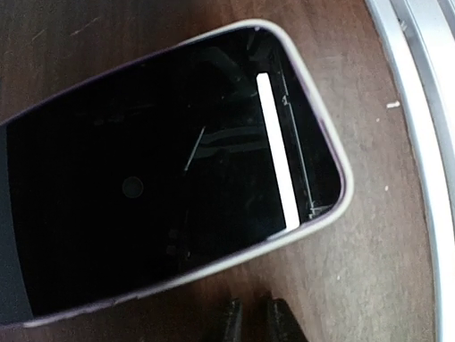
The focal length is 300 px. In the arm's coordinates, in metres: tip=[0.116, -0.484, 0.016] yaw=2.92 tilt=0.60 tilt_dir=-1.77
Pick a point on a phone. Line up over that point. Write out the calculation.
Phone: at (192, 159)
Spot straight below the gripper: (254, 306)
Offset right in the image ≈ -0.021 m
Offset up in the image ≈ 0.052 m
Image right, in the arm's axes = (cos(yaw), sin(yaw)) = (cos(2.92), sin(2.92)) = (-0.976, 0.220)
Image up, in the arm's axes = (-sin(yaw), cos(yaw)) = (-0.220, -0.976)
Move = offset right · image right + offset up · image up = -0.021 · (-0.976, 0.220) + 0.052 · (-0.220, -0.976) = (0.009, -0.055) m
New position = tip + move = (0.116, -0.484) + (0.009, -0.055) = (0.125, -0.539) m
Length of the move = √(0.009² + (-0.055)²) = 0.056 m
Already lined up (within 0.02 m)? 0.056 ≥ 0.02, so no
